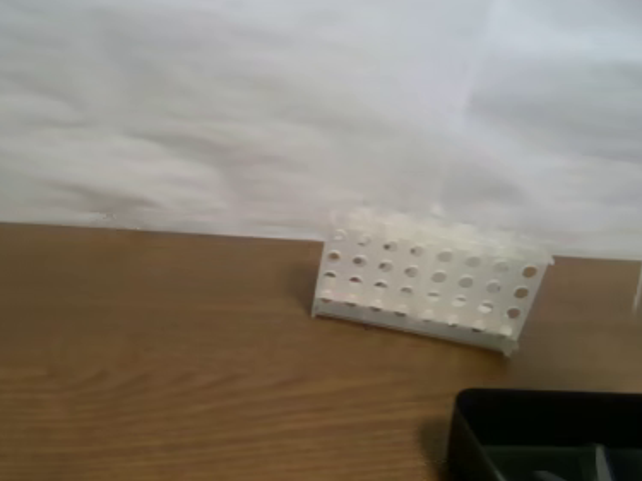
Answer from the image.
### Would the tray @ (613, 480) get closer to the centre if the camera's view shifted left? Format: JSON
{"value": "no"}

### To drag the tray @ (613, 480) away from the centre of the photo, which way should it be pulled, left or right? Format: JSON
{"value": "right"}

### Were the photo reflected across its vertical midline, where would the rack @ (432, 285) end up, right or left? Format: JSON
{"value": "left"}

### Would the rack @ (432, 285) have to move leftward in the picture to reach its centre? Format: JSON
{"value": "yes"}

